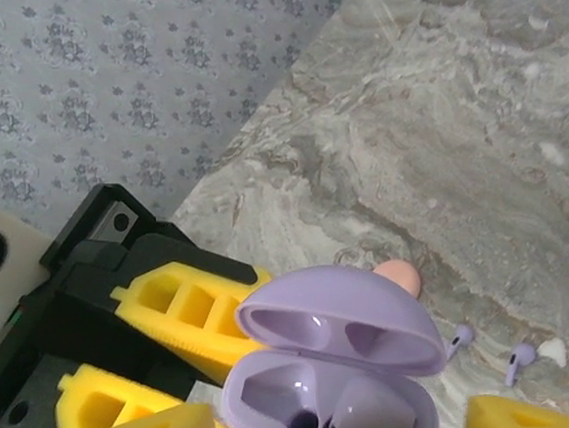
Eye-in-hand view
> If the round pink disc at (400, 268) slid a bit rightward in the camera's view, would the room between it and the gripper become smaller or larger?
Larger
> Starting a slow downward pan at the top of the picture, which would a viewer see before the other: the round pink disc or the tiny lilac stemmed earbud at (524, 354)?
The round pink disc
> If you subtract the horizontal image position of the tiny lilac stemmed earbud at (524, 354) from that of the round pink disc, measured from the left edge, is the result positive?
No
